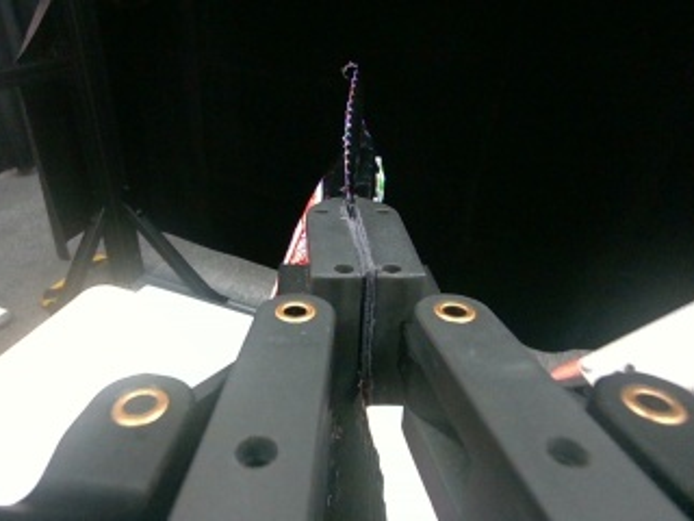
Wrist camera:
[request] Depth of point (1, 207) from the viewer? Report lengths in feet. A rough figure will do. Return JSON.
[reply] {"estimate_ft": 7}
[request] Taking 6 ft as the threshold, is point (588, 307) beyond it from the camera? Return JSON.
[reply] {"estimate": false}
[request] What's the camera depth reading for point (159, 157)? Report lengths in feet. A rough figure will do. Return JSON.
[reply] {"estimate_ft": 5}
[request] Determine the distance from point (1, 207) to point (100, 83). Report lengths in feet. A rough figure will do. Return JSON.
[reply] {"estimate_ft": 4}
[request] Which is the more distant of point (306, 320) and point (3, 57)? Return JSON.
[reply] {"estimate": "point (3, 57)"}
